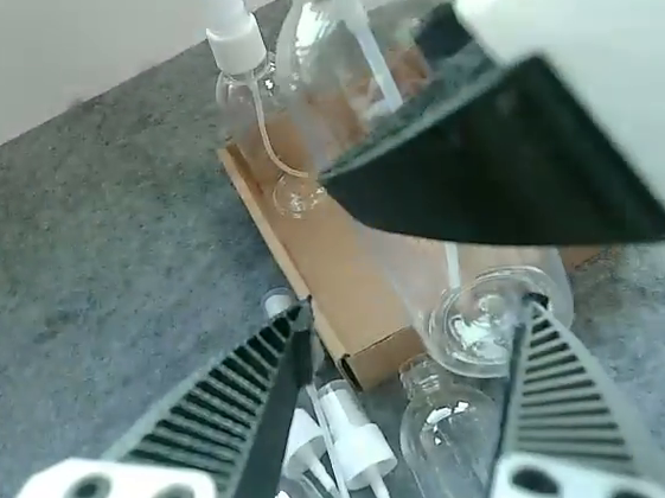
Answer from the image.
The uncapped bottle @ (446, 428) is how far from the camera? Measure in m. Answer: ~0.229 meters.
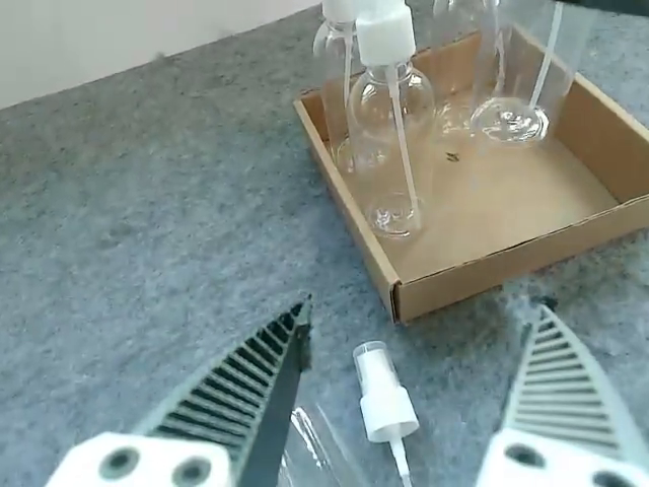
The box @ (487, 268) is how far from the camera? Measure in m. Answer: ~0.212 meters.
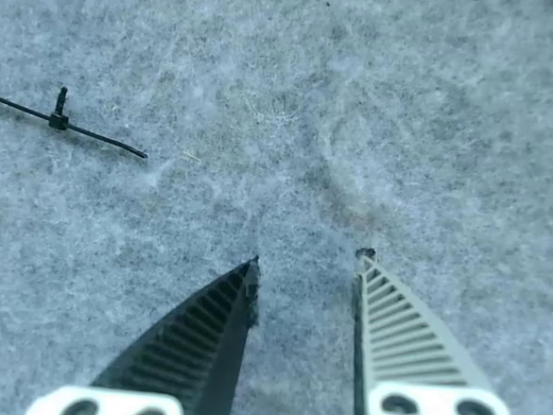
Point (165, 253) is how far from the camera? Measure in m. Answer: ~0.157 meters.
